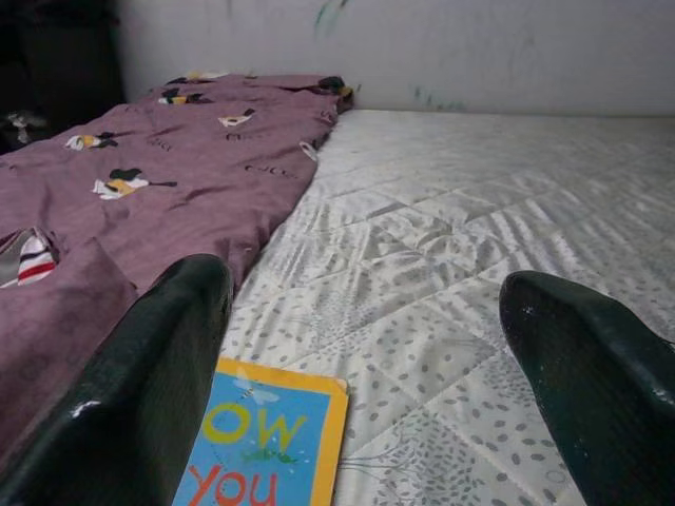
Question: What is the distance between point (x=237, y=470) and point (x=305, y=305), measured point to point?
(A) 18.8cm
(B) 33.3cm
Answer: (A) 18.8cm

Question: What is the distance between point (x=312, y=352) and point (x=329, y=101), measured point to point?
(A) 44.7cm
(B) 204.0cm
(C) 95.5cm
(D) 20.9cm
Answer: (C) 95.5cm

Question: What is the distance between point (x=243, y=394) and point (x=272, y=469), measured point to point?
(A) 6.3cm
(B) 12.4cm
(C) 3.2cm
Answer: (A) 6.3cm

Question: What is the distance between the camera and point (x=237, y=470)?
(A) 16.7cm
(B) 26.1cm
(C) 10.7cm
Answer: (B) 26.1cm

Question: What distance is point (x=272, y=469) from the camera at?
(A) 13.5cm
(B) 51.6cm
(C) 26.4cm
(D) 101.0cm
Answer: (C) 26.4cm

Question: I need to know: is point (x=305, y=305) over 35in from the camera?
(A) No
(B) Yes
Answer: (A) No

